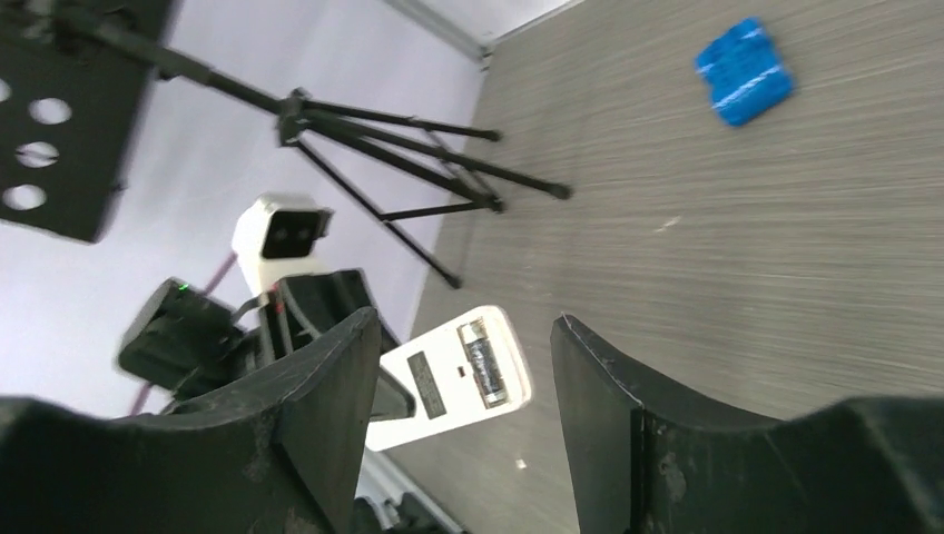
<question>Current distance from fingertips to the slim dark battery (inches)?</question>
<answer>3.7</answer>
